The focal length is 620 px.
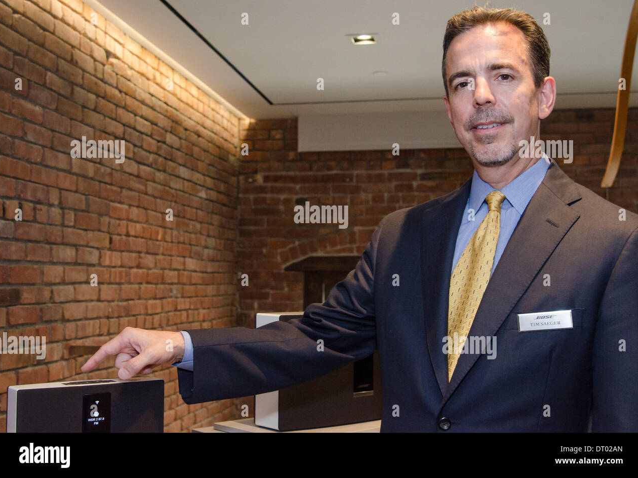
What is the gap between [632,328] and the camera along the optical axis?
3.41 feet

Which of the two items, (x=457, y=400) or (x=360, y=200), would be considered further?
(x=360, y=200)

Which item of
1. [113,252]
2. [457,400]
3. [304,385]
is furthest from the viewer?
[113,252]

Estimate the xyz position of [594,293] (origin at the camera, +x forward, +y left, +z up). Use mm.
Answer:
(1087, -481, -95)

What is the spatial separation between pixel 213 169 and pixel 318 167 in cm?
92

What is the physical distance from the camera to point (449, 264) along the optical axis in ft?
4.19

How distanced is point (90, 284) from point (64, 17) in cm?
134

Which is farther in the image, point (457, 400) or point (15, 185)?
point (15, 185)

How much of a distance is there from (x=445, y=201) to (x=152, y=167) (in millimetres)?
2944

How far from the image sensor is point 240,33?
11.6 feet

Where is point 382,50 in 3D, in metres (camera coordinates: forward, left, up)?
(3.78, -0.38, 1.14)

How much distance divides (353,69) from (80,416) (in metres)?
3.43

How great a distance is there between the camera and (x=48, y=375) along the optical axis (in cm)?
292

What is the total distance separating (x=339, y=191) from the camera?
17.5 feet

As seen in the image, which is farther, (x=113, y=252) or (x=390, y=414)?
(x=113, y=252)

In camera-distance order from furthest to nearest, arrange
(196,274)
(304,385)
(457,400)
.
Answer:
1. (196,274)
2. (304,385)
3. (457,400)

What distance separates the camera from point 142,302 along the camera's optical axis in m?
3.84

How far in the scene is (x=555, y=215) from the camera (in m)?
1.19

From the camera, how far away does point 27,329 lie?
2.77m

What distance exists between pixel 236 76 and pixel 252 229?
158 cm

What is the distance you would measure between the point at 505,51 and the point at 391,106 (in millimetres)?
3794

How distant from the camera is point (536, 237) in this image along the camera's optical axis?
3.84 ft

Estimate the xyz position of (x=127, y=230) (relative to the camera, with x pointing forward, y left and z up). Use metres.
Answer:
(3.68, 1.13, 0.05)
